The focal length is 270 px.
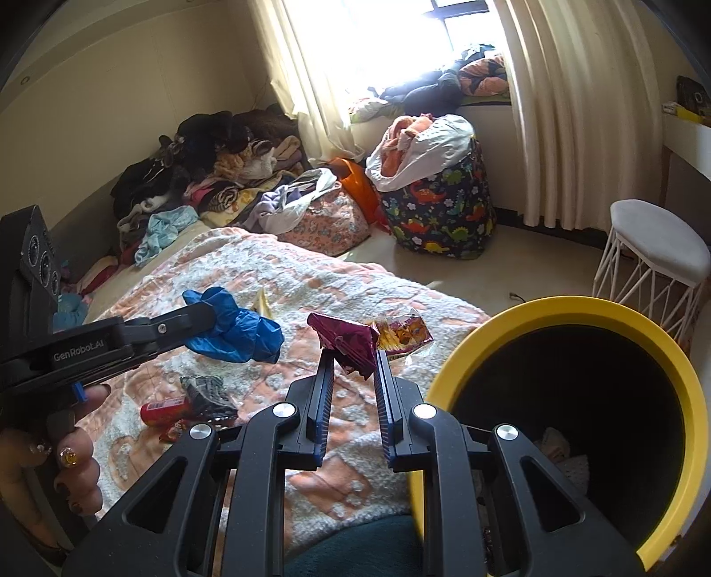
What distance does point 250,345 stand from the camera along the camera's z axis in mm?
154

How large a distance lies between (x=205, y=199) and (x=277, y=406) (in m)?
1.765

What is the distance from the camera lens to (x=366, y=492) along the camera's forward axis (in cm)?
17.0

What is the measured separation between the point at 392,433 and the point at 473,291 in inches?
40.52

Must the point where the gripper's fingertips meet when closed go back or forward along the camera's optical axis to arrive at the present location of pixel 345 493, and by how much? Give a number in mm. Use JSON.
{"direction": "forward", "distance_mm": 38}

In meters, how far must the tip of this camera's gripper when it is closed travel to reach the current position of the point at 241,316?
0.082

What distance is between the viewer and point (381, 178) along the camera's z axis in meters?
1.023

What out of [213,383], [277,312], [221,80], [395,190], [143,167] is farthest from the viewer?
[221,80]

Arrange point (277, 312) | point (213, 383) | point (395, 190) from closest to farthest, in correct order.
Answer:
point (213, 383), point (277, 312), point (395, 190)

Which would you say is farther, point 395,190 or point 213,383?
point 395,190

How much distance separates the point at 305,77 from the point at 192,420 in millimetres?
1791

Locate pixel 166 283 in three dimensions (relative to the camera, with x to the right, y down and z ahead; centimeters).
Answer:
(-48.8, -2.0, 59.0)

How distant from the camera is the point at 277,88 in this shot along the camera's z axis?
4.935 feet

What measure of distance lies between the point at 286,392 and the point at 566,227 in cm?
125.6

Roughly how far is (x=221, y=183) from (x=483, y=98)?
1.559 m

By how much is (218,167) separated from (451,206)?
4.454 ft

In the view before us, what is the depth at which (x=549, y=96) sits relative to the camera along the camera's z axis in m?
0.609

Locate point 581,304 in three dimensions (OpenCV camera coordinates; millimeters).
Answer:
(218, 13, 194)

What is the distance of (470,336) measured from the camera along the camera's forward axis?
20.9 centimetres

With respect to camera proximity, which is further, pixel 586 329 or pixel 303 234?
pixel 303 234

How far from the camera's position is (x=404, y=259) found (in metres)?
1.287

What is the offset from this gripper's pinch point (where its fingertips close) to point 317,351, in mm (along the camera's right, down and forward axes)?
(-39, 25, 144)

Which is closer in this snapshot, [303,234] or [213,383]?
[213,383]

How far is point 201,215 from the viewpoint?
4.844 ft

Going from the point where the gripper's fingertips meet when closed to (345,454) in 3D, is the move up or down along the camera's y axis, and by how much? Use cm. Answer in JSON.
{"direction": "down", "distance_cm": 9.2}

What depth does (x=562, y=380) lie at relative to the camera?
0.210m

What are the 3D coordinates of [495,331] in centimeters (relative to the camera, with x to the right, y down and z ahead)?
(12.1, 3.5, 21.0)
